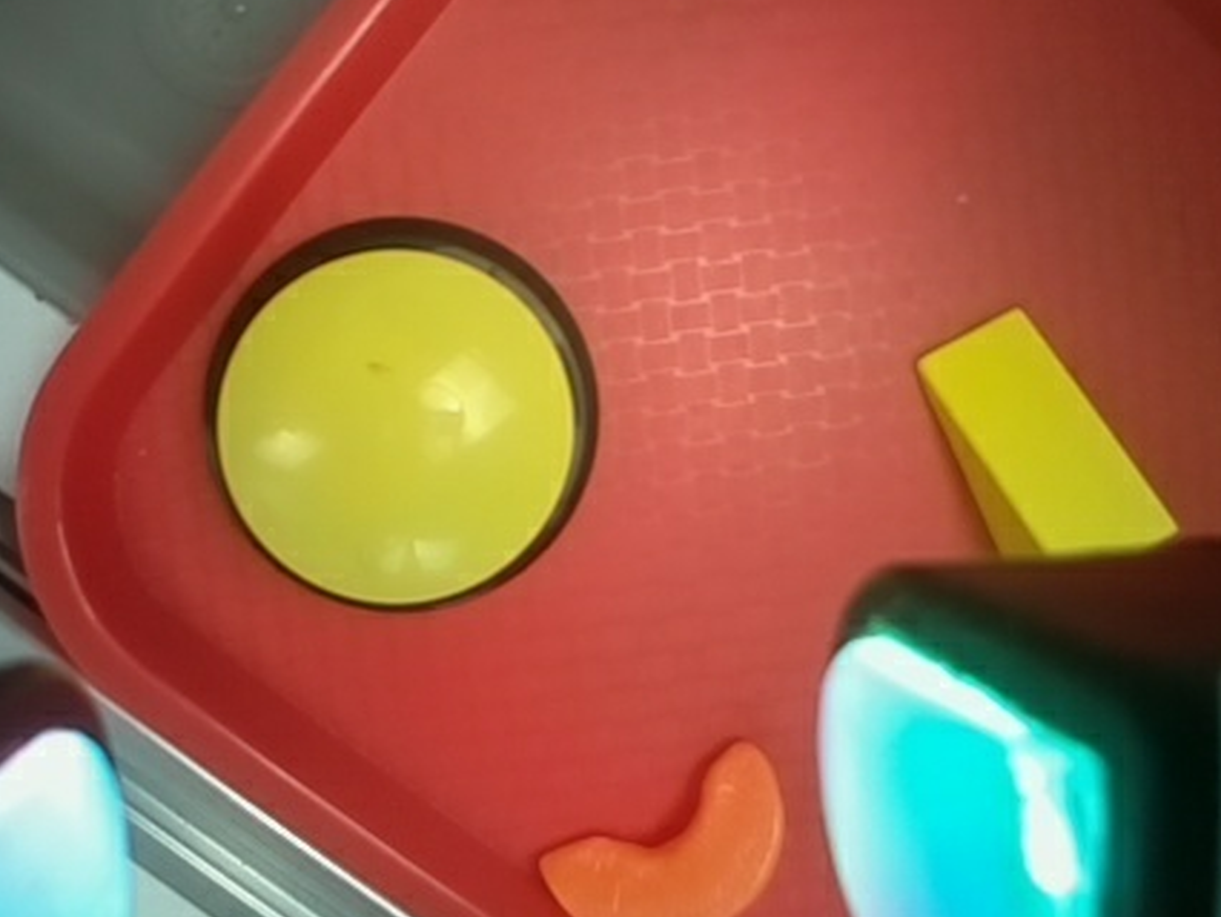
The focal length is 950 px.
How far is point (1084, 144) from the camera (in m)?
0.218
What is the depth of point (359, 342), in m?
0.178
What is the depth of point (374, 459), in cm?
17.9
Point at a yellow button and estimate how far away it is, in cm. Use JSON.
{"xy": [394, 425], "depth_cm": 17.9}
